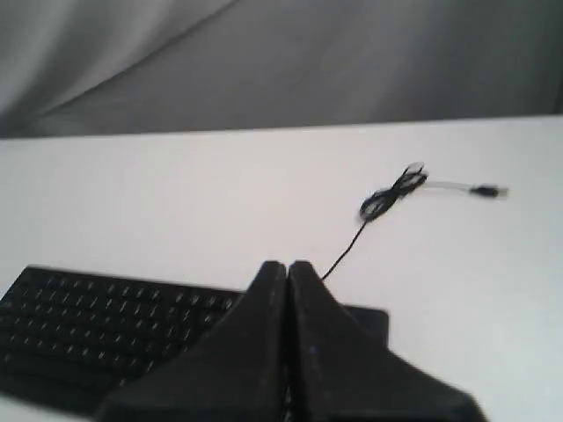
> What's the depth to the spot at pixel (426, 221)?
20.1in.
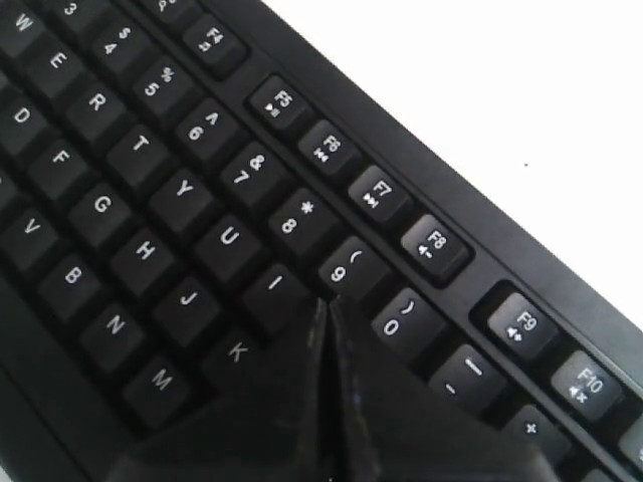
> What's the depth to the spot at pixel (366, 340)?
3.7in.
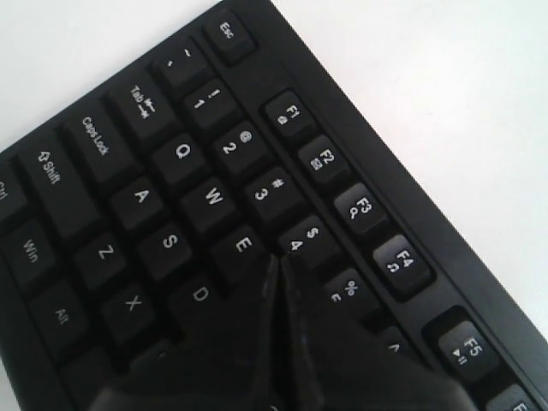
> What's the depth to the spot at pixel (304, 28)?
6.6in.
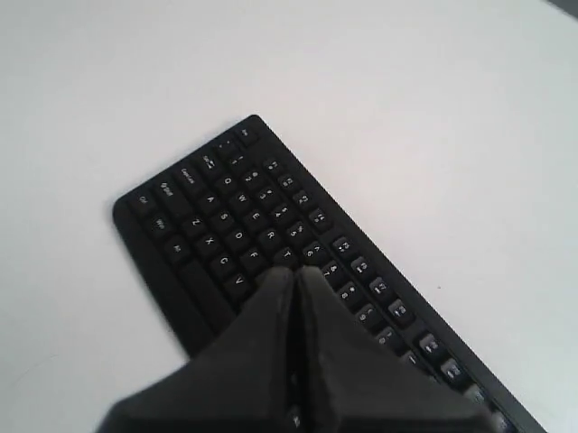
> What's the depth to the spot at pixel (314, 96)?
15.9in.
